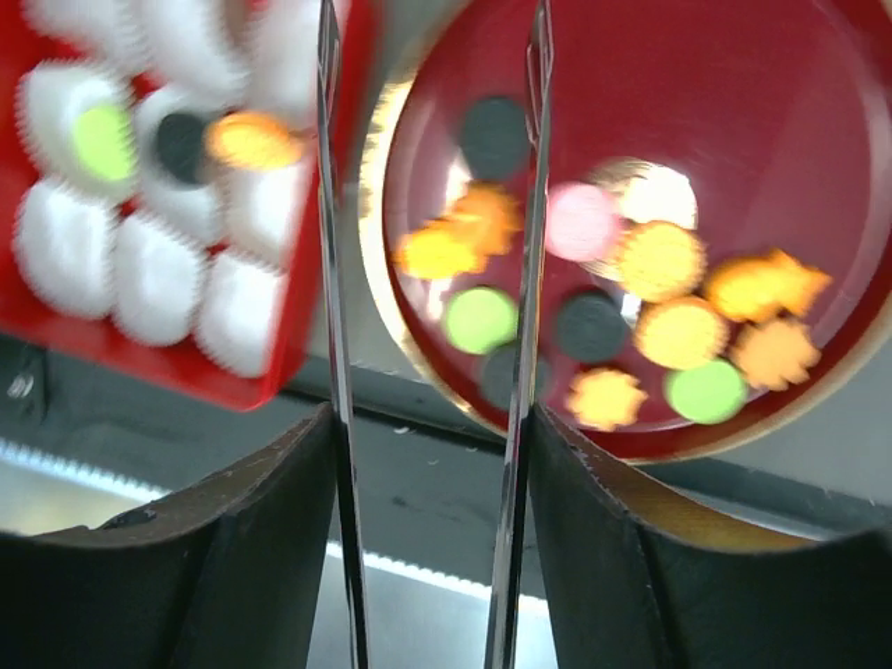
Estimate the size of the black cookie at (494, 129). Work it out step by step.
Physical size ≈ 4.5 cm
Endpoints: (494, 96), (494, 180)
Size in pixels = 180 − 96 = 84 px
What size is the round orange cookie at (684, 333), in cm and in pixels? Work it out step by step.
Physical size ≈ 5.3 cm
Endpoints: (636, 333), (728, 333)
Size in pixels = 728 − 636 = 92 px
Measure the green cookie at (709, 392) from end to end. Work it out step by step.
Physical size ≈ 4.5 cm
Endpoints: (671, 404), (744, 383)
Size in pixels = √((744 − 671)² + (404 − 383)²) = 76 px
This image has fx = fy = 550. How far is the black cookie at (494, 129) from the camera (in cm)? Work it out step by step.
Distance = focal length × physical size / size in pixels = 550 × 4.5 / 84 = 29.5 cm
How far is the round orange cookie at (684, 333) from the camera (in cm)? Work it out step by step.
Distance = focal length × physical size / size in pixels = 550 × 5.3 / 92 = 31.7 cm
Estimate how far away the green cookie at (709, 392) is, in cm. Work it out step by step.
Distance = focal length × physical size / size in pixels = 550 × 4.5 / 76 = 32.6 cm
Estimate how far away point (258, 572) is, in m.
0.08
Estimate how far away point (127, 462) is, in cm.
43.8
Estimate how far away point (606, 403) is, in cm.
34.7
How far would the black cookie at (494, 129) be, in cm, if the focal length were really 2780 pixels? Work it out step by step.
Distance = focal length × physical size / size in pixels = 2780 × 4.5 / 84 = 148.9 cm
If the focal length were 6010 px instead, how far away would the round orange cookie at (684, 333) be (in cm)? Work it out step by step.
Distance = focal length × physical size / size in pixels = 6010 × 5.3 / 92 = 346.2 cm
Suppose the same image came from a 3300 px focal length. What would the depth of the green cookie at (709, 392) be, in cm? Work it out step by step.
Distance = focal length × physical size / size in pixels = 3300 × 4.5 / 76 = 195.4 cm
